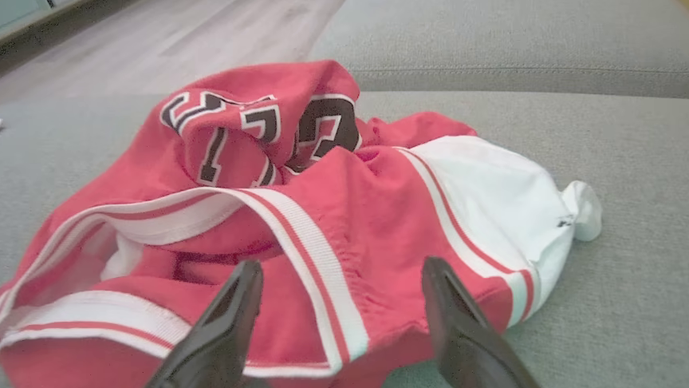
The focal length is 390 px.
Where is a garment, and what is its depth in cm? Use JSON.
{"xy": [319, 224], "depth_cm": 15.5}
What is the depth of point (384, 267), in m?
0.163
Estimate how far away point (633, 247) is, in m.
0.202
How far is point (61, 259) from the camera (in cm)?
17.7
